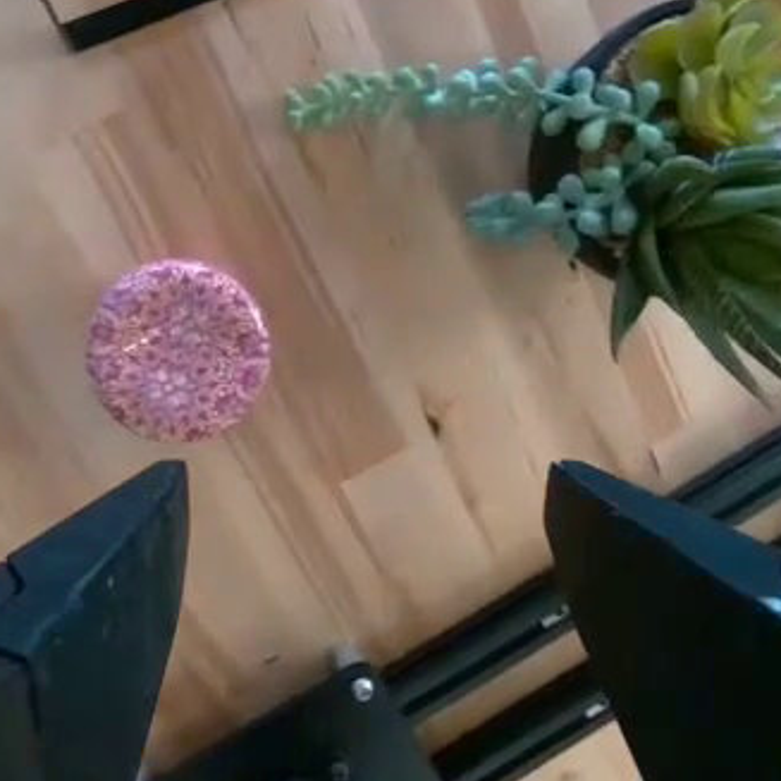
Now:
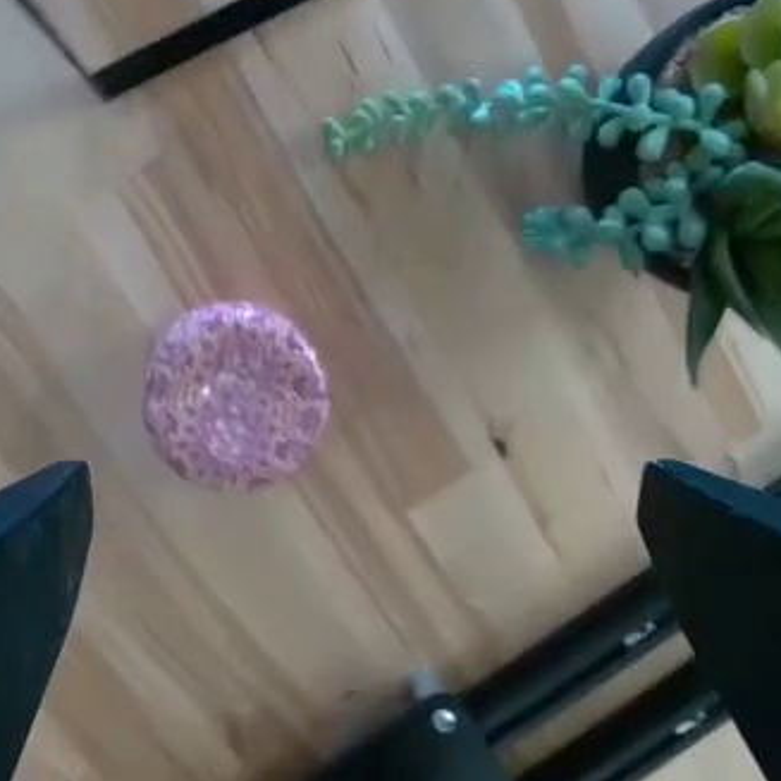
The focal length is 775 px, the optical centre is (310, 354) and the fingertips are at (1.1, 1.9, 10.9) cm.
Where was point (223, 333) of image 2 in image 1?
[171, 285]
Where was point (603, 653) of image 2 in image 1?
[521, 632]
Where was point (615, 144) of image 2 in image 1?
[558, 132]
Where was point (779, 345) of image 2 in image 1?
[696, 329]
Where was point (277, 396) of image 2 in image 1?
[220, 351]
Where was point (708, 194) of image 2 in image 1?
[639, 186]
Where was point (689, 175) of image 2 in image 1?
[623, 166]
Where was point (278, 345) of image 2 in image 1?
[224, 301]
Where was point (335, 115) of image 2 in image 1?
[297, 88]
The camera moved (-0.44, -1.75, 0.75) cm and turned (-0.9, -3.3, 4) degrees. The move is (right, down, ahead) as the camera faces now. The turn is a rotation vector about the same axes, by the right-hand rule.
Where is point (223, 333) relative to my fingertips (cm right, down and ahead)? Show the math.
In image 1: (171, 285)
Lens distortion: small
With the camera's turn undone = (171, 285) rotated by (0.9, 3.3, -4) degrees = (212, 282)
Disparity in y = 282 - 333 = -51 px
Pixels from centre = 282 - 354 = -72 px
Depth = (focal length * move down - pixels from centre * move ahead) / disparity = (775 * (-1.75) - (-72) * 0.75) / (-51) = (-1356.25 - (-54)) / (-51) = -1302.25 / (-51) = 25.5 cm
Right of the camera = (x - centre x) * depth / focal length = (223 - 310) * 25.5 / 775 = -2.9 cm
Down from the camera = (y - centre y) * depth / focal length = (333 - 354) * 25.5 / 775 = -0.7 cm
Offset = (right, down, depth) - fingertips = (-2.9, -0.7, 25.5) - (1.1, 1.9, 10.9) = (-4.0, -2.6, 14.6) cm
Would closing now pinch that exact spot? no
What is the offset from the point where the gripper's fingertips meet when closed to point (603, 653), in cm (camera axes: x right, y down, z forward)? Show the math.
In image 1: (521, 632)
Lens distortion: small
With the camera's turn undone = (521, 632) rotated by (0.9, 3.3, -4) degrees = (587, 606)
Disparity in y = 606 - 653 = -47 px
Pixels from centre = 606 - 354 = 252 px
Depth = (focal length * move down - pixels from centre * move ahead) / disparity = (775 * (-1.75) - 252 * 0.75) / (-47) = (-1356.25 - 189) / (-47) = -1545.25 / (-47) = 32.9 cm
Right of the camera = (x - centre x) * depth / focal length = (603 - 310) * 32.9 / 775 = 12.4 cm
Down from the camera = (y - centre y) * depth / focal length = (653 - 354) * 32.9 / 775 = 12.7 cm
Offset = (right, down, depth) - fingertips = (12.4, 12.7, 32.9) - (1.1, 1.9, 10.9) = (11.3, 10.8, 22.0) cm
Would closing now pinch that exact spot? no
